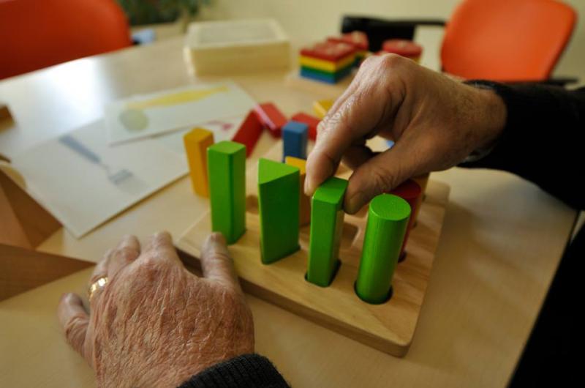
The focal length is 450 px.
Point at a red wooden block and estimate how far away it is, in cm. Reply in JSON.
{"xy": [412, 199], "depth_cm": 32.7}
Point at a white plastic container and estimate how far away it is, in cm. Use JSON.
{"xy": [236, 47], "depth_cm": 68.1}
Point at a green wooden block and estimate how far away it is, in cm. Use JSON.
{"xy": [325, 230], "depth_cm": 31.3}
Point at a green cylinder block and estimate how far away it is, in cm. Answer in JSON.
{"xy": [382, 247], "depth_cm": 29.4}
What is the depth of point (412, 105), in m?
0.344
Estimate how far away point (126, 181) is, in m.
0.454
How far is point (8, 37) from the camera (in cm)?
67.8
